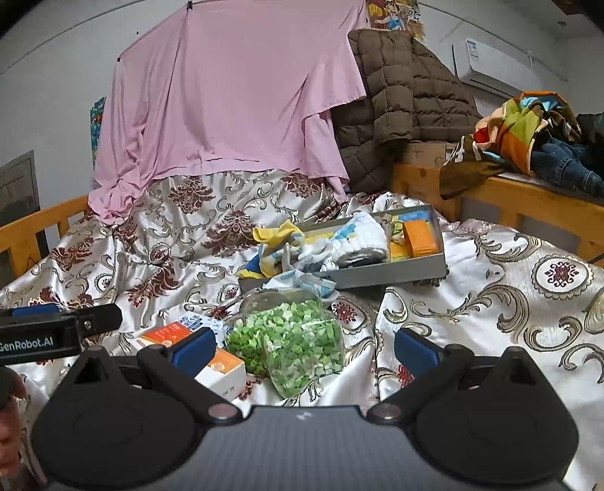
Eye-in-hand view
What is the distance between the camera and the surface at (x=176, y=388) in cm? 6.3 centimeters
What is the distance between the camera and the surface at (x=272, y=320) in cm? 33.4 centimeters
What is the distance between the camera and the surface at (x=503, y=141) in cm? 41.5 centimeters
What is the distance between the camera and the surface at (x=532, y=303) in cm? 24.5 centimeters
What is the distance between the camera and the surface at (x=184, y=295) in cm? 49.4 centimeters
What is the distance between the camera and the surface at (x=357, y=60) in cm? 78.3 centimeters
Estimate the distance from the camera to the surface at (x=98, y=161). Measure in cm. 98.4 centimeters
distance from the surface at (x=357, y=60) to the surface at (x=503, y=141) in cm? 63.3 centimeters
